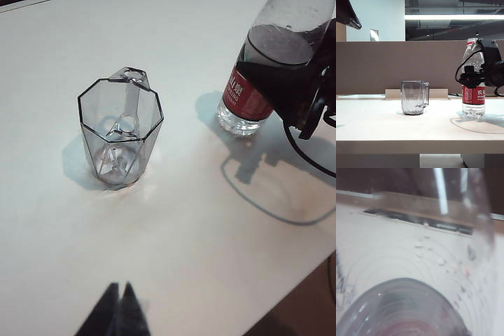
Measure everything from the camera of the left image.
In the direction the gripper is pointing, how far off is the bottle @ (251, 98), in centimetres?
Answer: 29.9
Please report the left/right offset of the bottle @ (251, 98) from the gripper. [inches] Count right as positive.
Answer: 4.8
